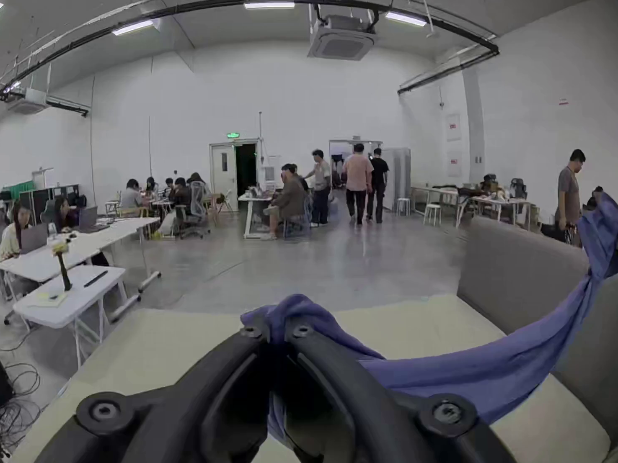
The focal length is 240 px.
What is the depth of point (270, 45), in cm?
614.7
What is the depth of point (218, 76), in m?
6.300
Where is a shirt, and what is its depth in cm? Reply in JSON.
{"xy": [358, 166], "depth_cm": 464.8}
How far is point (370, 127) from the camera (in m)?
6.701
